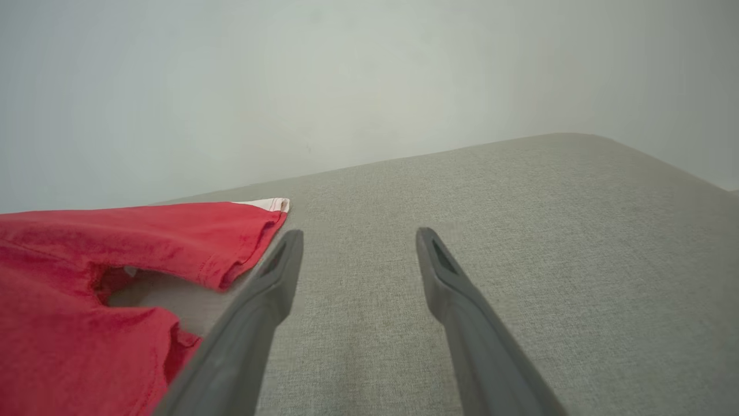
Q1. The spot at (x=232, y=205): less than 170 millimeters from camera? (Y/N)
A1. N

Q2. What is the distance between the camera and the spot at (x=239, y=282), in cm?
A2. about 25.4 centimeters

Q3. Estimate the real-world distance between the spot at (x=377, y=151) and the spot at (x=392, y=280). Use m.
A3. about 0.451 meters

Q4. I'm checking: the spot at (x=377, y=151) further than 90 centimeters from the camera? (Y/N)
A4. N

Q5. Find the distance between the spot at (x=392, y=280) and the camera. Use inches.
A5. about 8.6 inches

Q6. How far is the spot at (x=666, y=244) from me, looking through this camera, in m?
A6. about 0.210 meters

